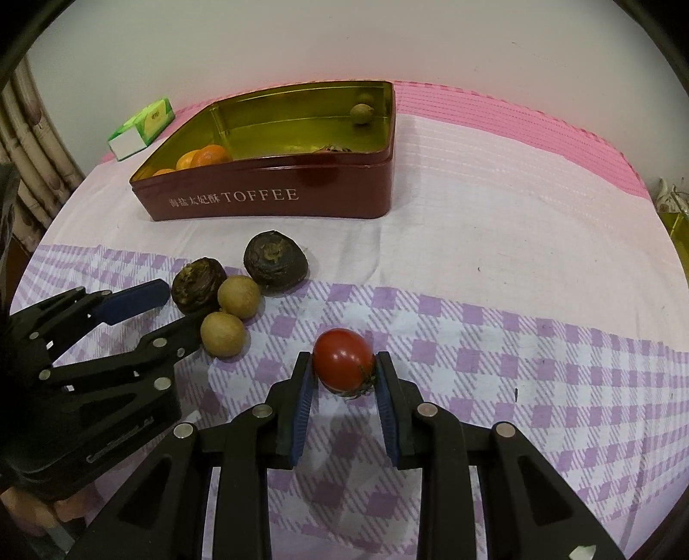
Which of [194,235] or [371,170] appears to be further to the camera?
[194,235]

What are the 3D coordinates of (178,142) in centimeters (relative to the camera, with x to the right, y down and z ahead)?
(-18.8, -17.2, 22.4)

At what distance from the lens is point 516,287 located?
0.141 meters

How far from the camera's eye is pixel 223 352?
0.414ft

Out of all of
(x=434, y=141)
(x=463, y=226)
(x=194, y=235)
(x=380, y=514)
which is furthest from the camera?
(x=434, y=141)

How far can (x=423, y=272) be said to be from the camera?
0.152 metres

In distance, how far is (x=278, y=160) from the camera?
145 millimetres

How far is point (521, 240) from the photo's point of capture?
0.521ft

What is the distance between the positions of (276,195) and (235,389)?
0.416 ft

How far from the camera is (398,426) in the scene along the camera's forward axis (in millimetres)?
73

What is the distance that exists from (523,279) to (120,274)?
1.056ft

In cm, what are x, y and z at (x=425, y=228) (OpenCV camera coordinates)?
(5.5, -4.3, 16.9)

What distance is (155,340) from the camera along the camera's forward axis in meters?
0.098

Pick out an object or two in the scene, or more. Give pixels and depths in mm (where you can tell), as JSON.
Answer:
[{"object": "dark red TOFFEE tin", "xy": [267, 200], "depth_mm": 176}, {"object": "red tomato", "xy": [343, 359], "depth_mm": 107}, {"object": "curtain", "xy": [30, 142]}]

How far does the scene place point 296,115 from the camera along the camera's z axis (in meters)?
0.272

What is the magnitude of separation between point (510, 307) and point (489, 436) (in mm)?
94

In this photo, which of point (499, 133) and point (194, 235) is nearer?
point (194, 235)

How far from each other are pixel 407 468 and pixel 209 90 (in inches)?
25.87
